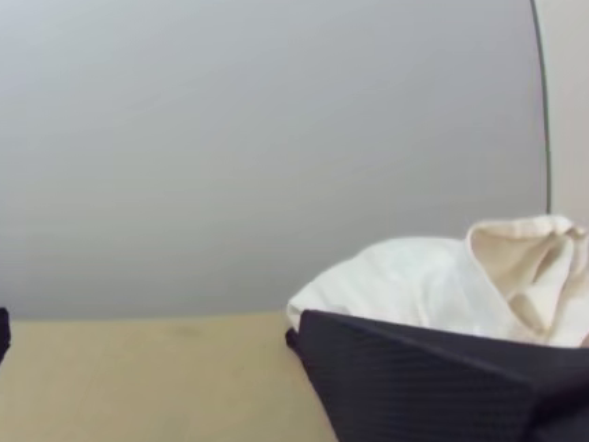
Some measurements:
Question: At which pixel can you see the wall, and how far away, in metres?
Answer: (x=131, y=109), 0.614 m

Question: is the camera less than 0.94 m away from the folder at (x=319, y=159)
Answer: folder not visible

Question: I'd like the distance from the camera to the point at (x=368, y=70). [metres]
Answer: 0.654

